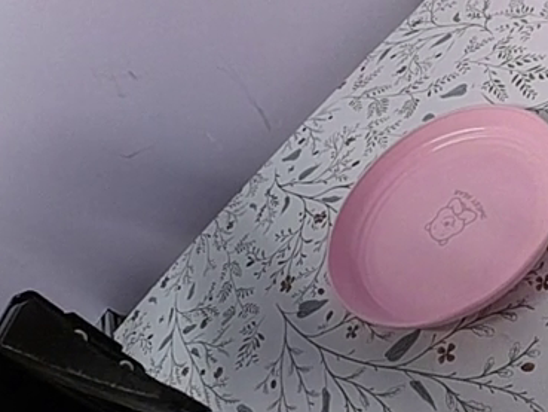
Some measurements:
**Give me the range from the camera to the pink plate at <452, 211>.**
About 36.4 cm.

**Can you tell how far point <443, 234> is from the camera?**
About 35.7 cm.

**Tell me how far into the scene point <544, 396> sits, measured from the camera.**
About 23.1 cm.

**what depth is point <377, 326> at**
About 35.3 cm.

